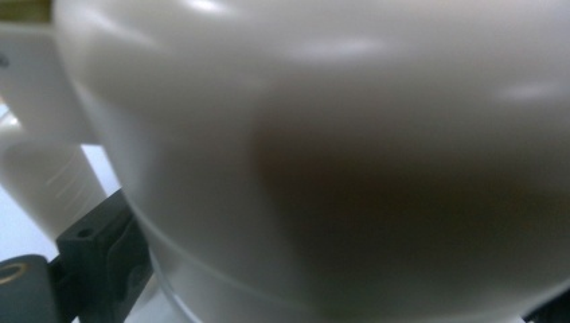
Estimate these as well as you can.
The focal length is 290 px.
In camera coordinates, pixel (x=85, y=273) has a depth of 4.9 cm.
